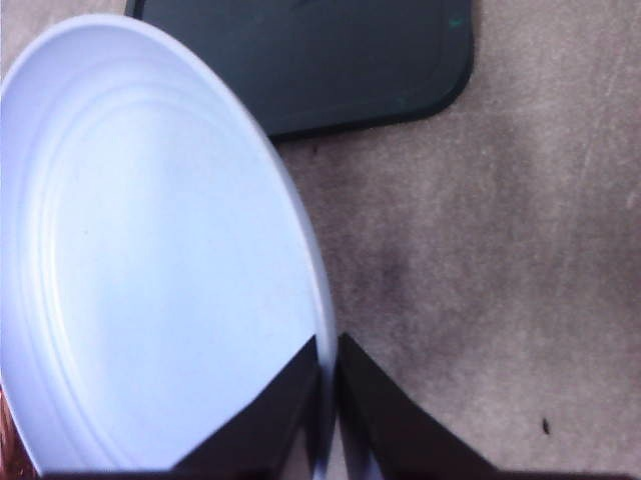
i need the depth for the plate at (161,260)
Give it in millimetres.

about 178 millimetres

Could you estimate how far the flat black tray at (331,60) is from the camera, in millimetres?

about 244 millimetres

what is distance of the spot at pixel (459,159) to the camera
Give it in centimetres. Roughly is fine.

about 20 centimetres

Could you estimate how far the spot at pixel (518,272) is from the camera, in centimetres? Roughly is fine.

about 18 centimetres

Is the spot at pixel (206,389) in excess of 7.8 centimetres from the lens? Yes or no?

yes

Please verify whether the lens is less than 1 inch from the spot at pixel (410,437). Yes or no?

no

